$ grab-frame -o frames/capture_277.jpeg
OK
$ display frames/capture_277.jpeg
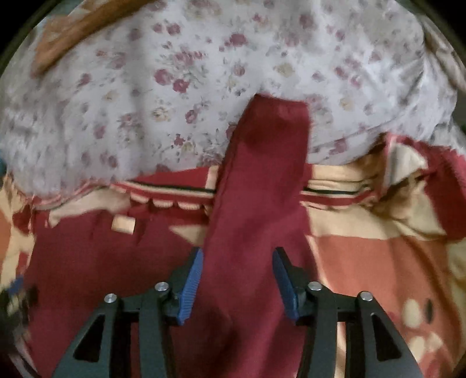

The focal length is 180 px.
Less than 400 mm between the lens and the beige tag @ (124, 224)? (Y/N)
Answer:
Y
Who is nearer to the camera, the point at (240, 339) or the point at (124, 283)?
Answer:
The nearer one is the point at (240, 339).
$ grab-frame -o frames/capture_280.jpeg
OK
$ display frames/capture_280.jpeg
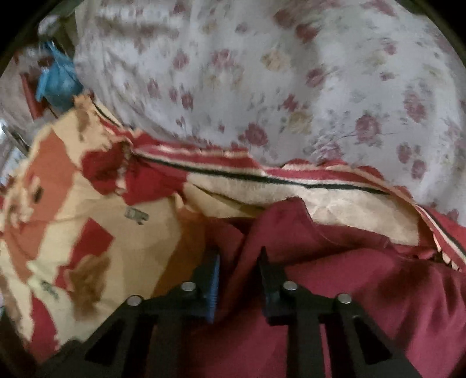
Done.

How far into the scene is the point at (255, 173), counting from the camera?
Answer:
165 mm or so.
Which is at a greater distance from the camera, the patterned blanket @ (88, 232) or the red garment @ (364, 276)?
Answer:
The patterned blanket is deeper.
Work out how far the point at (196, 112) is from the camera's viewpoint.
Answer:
185 mm, roughly.
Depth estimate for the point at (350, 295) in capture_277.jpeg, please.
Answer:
I'd estimate 140 mm.
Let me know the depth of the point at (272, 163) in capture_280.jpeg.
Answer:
Close to 175 mm.
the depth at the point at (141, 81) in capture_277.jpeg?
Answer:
Approximately 169 mm.
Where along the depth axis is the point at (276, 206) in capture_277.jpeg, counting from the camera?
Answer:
Approximately 213 mm.
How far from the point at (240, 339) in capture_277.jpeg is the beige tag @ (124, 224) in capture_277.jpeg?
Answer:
It comes to 194 mm.
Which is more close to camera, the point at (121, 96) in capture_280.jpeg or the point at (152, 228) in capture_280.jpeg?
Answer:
Closer: the point at (152, 228) in capture_280.jpeg
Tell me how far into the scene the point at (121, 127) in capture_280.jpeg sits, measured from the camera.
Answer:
Estimated at 244 mm.
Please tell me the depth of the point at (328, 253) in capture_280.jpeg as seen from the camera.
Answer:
124 mm from the camera.
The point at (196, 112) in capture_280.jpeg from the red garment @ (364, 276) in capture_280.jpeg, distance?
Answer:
232 mm
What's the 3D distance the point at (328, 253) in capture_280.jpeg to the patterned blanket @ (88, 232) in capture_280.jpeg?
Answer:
My estimate is 304 mm.
